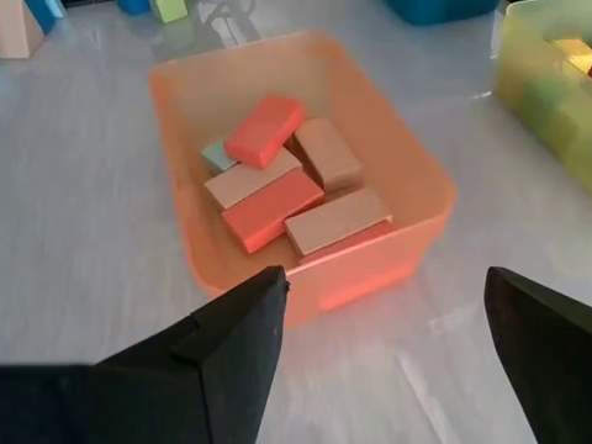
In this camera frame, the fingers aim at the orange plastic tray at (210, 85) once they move up.
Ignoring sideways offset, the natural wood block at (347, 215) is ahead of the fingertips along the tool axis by 136mm.
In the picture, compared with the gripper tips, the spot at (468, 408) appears lower.
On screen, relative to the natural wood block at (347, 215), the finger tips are lower.
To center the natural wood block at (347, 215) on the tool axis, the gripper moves 10mm left and 27mm down.
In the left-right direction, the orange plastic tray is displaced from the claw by 105mm left.
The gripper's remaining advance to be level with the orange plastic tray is 195mm.
